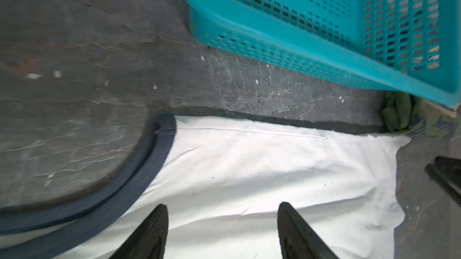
### In an upside-down mirrored copy of this picture, flipped only top to bottom, which half holds the part of the green cloth near [414, 116]: left or right?
right

### Suppose another picture is butted against this photo's left edge. Is the green cloth near [414, 116] nearer that shared border than the opposite edge?
no

### Suppose a camera move to centre the teal basket near [359, 29] is too small. Which side of centre will the teal basket near [359, 29] still be on, right or left?
right

